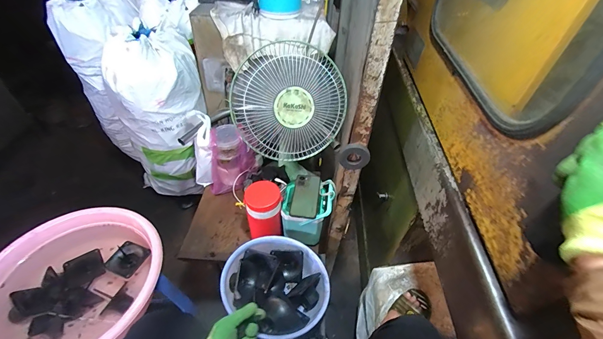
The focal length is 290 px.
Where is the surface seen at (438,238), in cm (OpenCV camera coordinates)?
(29.8, 15.1, 62.4)

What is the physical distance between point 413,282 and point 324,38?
900mm

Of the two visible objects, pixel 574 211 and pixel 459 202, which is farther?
pixel 459 202

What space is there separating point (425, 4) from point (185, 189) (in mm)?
1408

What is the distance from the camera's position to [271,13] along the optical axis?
3.407 ft

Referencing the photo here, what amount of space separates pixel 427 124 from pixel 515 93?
0.788 feet

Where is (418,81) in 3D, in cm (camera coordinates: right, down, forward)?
(36.4, -27.6, 89.5)

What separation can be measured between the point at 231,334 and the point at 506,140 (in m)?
0.588

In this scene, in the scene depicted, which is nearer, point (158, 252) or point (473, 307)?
point (473, 307)

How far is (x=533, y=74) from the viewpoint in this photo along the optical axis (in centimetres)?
51.6

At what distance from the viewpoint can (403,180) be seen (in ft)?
3.078

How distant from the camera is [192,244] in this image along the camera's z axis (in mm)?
922

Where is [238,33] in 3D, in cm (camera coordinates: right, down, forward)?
(-23.0, -49.6, 104.5)

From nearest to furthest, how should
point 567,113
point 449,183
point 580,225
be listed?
1. point 580,225
2. point 567,113
3. point 449,183

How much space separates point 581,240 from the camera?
0.808 feet

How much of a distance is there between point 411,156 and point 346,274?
734 millimetres

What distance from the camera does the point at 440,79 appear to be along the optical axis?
2.455ft

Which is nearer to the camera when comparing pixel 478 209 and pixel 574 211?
pixel 574 211

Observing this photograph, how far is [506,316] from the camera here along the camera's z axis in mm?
423

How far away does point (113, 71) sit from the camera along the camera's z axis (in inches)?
41.34

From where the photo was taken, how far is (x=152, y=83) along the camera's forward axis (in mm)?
1047

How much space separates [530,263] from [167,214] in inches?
67.50

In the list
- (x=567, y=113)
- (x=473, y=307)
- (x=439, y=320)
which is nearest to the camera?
(x=567, y=113)
